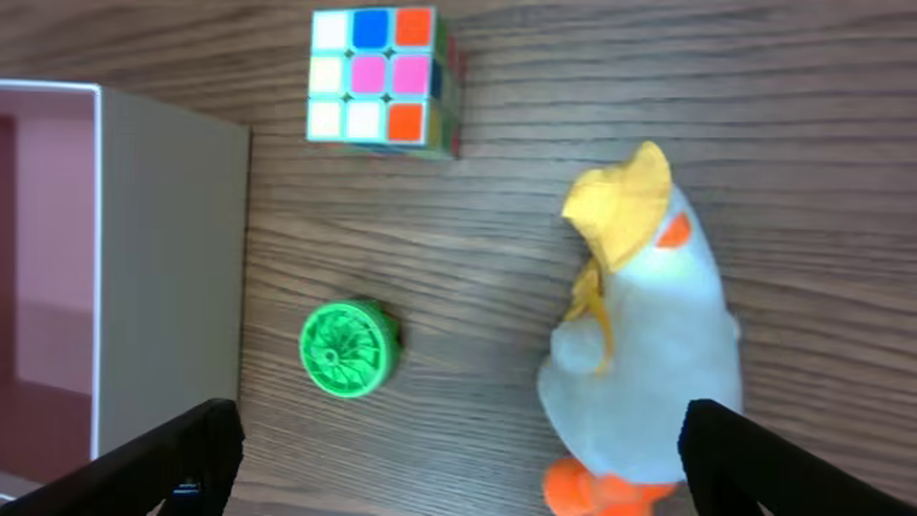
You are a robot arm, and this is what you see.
In this shot, which object is farther from the gripper's fingertips, the orange toy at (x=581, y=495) or the green wheel?
Answer: the green wheel
Quick one: in the image, is the green wheel down or up from the colour cube at (x=387, y=69)?
Answer: down
The gripper won't move. Which way, right or left in this image, does the colour cube at (x=387, y=69) have to travel to get in line with it?
Answer: right
Does a forward move of 2.3 inches take the gripper's fingertips past the colour cube at (x=387, y=69)?
Answer: no
